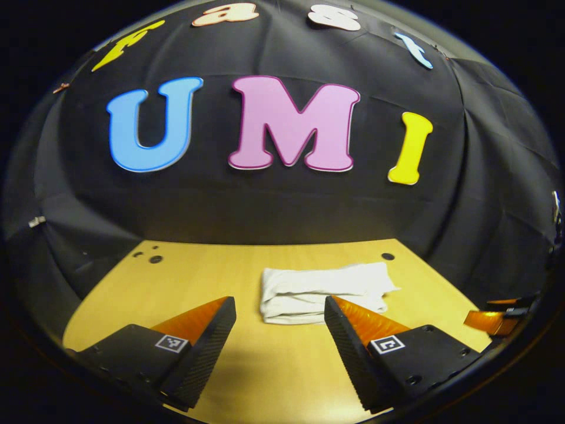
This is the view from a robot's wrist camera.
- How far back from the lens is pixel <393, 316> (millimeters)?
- 341 millimetres
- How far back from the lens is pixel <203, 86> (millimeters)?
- 361 millimetres
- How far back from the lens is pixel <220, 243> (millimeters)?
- 646 millimetres
